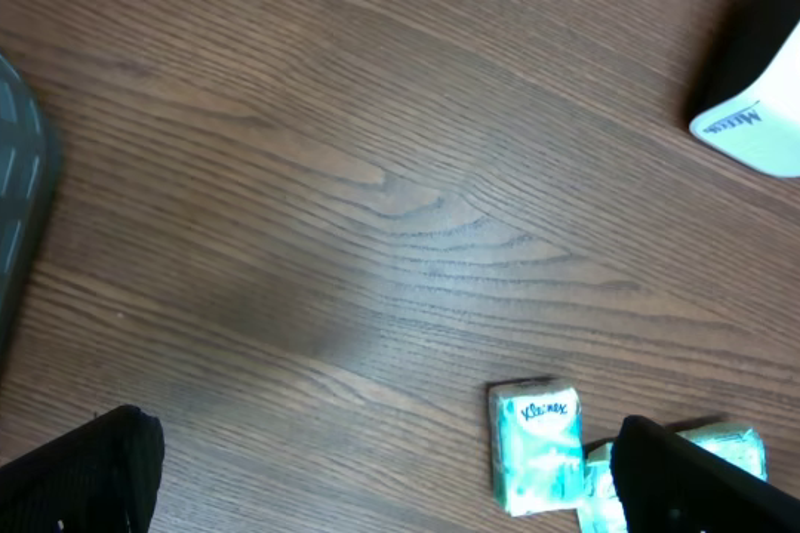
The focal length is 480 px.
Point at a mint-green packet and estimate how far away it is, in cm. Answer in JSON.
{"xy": [534, 406], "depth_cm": 28.5}
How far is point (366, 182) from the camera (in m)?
0.292
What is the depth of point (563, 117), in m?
0.307
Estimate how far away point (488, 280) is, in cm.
30.6
